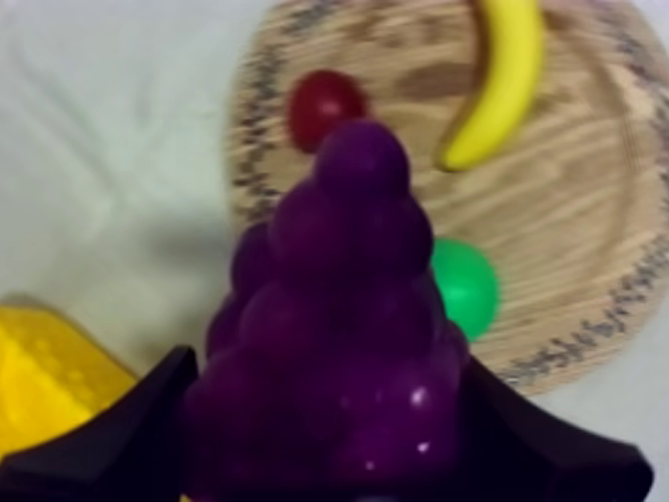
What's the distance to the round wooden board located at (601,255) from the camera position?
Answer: The depth is 31.7 centimetres.
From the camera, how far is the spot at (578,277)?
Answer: It's roughly 32.2 centimetres from the lens.
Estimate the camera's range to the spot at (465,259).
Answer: Maybe 28.1 centimetres.
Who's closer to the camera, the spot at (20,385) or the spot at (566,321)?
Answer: The spot at (566,321), I think.
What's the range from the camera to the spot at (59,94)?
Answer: The spot at (59,94) sits about 35.6 centimetres away.
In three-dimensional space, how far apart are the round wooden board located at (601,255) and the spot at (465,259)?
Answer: Somewhere around 11.5 centimetres.
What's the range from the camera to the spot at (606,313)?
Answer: 31.6 centimetres from the camera.
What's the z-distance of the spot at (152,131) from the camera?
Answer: 35.0 centimetres, roughly.
